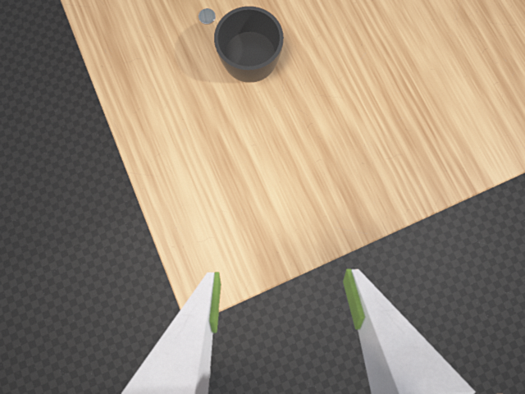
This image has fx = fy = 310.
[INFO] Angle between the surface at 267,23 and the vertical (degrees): 6 deg
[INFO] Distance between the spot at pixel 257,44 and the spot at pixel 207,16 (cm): 7.1cm
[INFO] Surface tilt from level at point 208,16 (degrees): 0 deg
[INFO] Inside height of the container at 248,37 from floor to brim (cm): 3.0cm
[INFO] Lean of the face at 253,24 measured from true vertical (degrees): 9 deg
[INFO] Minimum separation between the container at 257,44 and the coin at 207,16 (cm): 3.0cm
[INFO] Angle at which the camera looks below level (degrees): 82 deg
